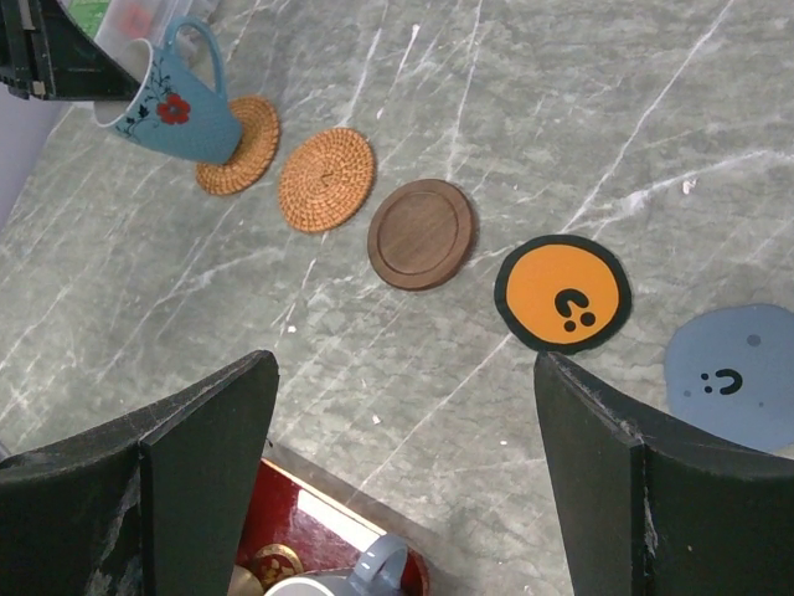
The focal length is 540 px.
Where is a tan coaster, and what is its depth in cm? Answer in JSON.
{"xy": [329, 168], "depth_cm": 47.1}
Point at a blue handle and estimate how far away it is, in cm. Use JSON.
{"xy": [220, 90], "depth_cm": 50.0}
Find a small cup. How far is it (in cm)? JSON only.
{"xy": [176, 118], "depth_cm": 45.0}
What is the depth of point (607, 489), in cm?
9.0
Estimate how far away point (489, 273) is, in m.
0.388
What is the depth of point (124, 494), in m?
0.076
